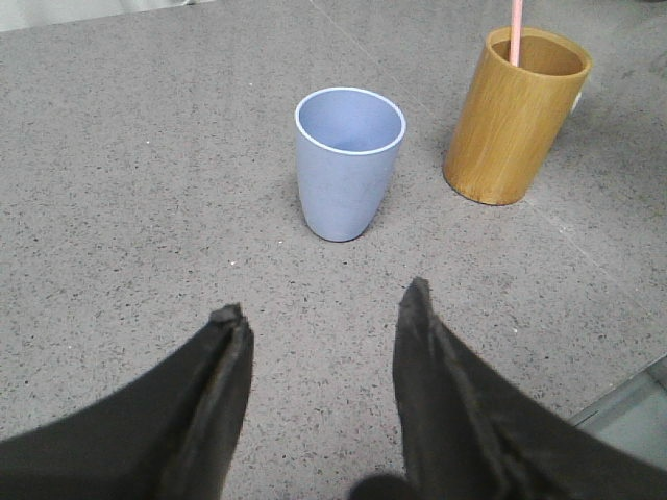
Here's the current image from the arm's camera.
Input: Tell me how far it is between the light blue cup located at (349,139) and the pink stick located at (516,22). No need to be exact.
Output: 16 centimeters.
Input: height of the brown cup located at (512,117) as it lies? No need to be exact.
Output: 13 centimeters.
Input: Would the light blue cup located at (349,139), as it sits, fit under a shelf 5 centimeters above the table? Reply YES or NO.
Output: NO.
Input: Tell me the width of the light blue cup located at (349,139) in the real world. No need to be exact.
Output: 7 centimeters.
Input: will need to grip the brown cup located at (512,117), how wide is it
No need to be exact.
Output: 8 centimeters.
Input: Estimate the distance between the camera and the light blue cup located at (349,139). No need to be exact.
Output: 41 centimeters.
